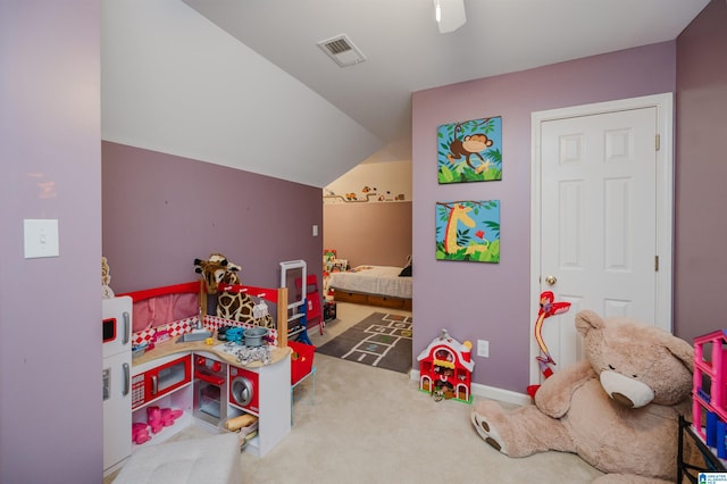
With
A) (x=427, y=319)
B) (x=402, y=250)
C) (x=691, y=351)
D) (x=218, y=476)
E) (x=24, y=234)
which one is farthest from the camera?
(x=402, y=250)

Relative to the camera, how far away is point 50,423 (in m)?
1.01

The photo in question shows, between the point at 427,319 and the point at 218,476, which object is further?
the point at 427,319

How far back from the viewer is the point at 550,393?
188 centimetres

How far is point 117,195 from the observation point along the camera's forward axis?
2.01 m

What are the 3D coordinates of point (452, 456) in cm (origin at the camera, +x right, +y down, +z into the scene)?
(53, 128, 178)

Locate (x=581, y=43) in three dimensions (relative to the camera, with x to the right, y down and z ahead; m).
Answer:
(1.46, -1.33, 2.01)

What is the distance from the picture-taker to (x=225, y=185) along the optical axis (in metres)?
2.79

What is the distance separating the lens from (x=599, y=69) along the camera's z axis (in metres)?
2.14

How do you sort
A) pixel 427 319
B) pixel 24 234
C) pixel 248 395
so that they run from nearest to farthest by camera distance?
pixel 24 234 → pixel 248 395 → pixel 427 319

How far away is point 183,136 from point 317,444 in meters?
2.39

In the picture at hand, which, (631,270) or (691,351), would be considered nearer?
(691,351)

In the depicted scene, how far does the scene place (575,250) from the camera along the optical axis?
7.29ft

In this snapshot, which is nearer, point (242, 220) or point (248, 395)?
point (248, 395)

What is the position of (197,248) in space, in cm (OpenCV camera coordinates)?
(-142, 5, 255)

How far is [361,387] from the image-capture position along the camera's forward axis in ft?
8.45

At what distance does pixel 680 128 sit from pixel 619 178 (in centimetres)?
41

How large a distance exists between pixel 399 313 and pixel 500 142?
3355 millimetres

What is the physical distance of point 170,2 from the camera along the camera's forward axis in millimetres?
1650

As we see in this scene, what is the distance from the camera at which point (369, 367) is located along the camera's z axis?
2.98 m

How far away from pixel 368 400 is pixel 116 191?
2369mm

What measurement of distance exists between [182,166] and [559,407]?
125 inches

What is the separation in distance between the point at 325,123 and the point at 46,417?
2.94 m
